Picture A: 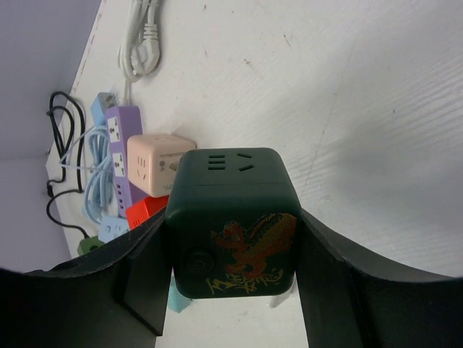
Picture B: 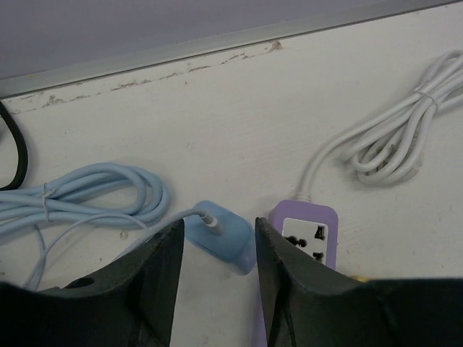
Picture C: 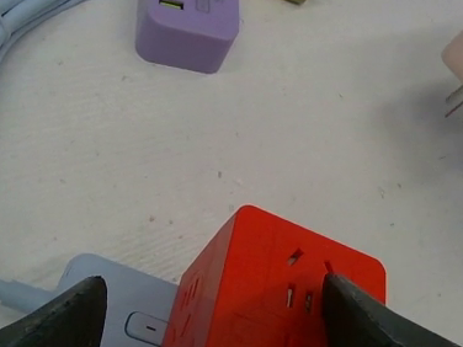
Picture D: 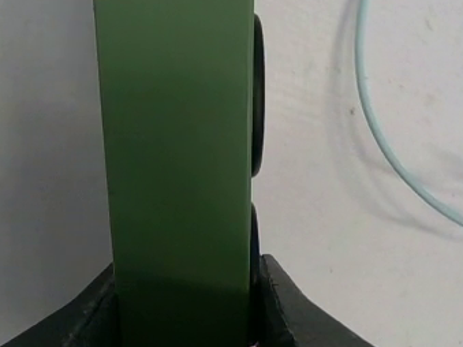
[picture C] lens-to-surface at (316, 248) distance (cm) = 15
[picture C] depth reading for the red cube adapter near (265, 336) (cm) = 13
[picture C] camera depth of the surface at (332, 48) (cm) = 32
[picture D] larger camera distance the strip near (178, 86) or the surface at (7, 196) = surface at (7, 196)
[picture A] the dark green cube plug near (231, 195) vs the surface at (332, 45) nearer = dark green cube plug near (231, 195)
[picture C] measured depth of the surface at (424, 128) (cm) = 32
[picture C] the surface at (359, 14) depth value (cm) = 34
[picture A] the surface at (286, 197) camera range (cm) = 11
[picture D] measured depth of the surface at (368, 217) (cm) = 22
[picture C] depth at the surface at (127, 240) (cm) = 22
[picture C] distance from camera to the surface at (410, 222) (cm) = 28
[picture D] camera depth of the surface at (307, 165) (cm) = 20
